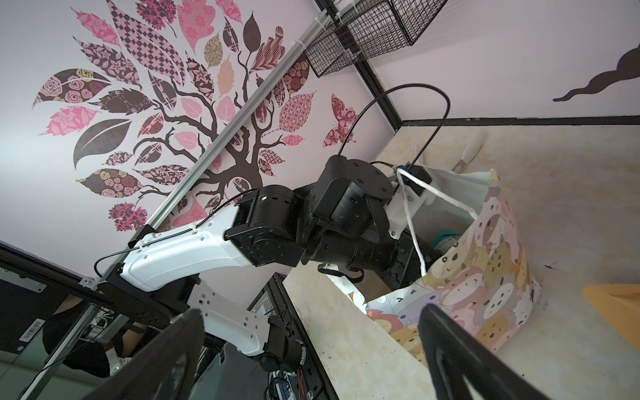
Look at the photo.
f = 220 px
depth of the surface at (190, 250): 28.1 centimetres.
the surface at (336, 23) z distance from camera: 70.2 centimetres.
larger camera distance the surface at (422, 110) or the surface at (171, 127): The surface at (422, 110).
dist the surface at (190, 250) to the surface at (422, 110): 81.1 centimetres.
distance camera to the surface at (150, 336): 112.3 centimetres.
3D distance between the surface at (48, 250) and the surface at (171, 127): 42.2 centimetres.
